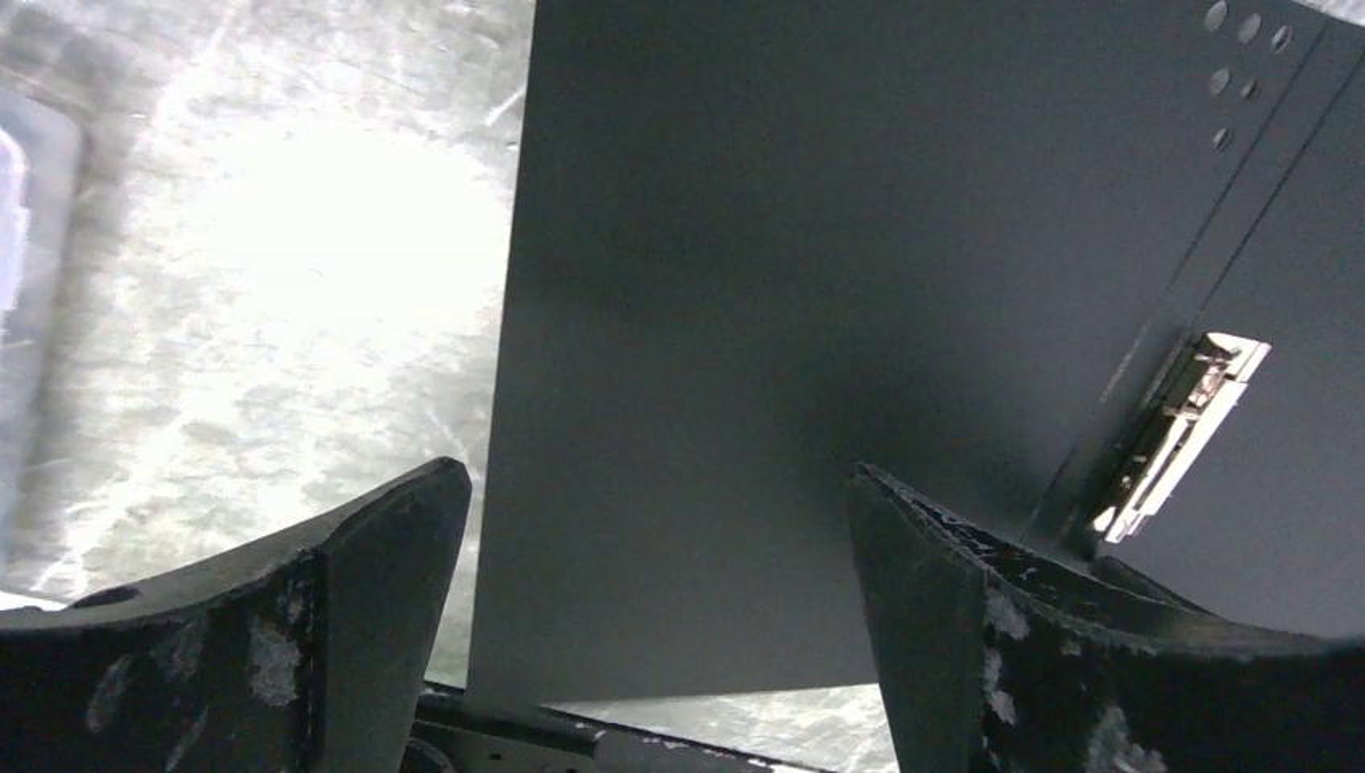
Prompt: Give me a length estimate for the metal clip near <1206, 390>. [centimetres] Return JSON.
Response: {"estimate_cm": 9.5}

